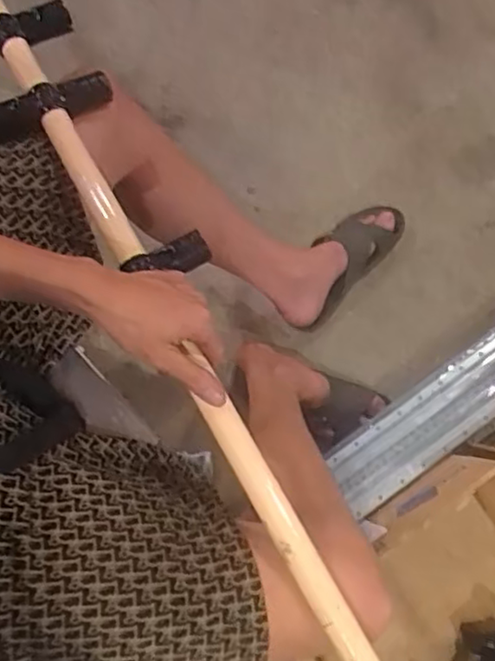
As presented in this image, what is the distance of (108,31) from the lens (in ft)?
4.030

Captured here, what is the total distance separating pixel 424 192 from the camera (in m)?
1.163

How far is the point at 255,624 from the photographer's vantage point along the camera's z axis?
0.530 metres

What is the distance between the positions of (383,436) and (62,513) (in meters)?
0.472

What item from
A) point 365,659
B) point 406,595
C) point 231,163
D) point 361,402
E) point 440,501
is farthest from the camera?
point 231,163

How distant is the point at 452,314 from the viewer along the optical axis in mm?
1121

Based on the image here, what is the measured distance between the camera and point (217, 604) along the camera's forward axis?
52.7 centimetres

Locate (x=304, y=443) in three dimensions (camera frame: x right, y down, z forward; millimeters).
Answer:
(64, 128, 753)

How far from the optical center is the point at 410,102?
3.894ft

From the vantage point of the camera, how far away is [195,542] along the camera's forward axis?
557 mm

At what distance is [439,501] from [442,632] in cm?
22.1

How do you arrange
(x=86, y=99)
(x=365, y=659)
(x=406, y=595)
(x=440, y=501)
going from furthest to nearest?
(x=406, y=595)
(x=440, y=501)
(x=86, y=99)
(x=365, y=659)

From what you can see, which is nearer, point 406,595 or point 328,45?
point 406,595

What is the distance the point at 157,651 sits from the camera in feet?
1.699

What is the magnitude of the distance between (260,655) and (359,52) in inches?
39.47

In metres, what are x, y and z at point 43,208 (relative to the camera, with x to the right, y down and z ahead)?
(-0.194, -0.117, 0.627)

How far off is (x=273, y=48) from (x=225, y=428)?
0.844 meters

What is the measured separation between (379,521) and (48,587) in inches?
17.80

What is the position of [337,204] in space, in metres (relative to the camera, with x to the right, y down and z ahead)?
(0.153, -0.216, 1.144)

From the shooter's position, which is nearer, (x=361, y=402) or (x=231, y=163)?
(x=361, y=402)

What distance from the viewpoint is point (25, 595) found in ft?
1.634

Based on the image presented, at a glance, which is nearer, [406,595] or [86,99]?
[86,99]

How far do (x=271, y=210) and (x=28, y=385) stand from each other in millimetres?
638
